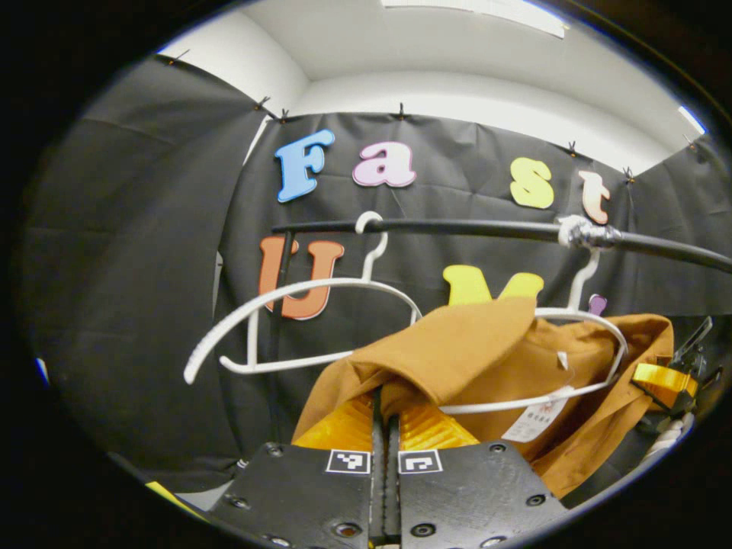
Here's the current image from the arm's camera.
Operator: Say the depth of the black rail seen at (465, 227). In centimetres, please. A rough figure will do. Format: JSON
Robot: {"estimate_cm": 21}
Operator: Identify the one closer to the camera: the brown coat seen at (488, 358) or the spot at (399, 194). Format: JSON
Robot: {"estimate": "brown coat seen at (488, 358)"}
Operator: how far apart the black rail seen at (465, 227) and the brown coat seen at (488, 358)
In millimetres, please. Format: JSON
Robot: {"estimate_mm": 143}
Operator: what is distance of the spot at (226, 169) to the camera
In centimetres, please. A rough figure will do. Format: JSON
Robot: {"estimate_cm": 70}
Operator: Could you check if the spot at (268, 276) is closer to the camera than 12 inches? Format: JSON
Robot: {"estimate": false}
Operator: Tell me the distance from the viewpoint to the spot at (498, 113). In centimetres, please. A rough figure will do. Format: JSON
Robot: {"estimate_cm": 75}
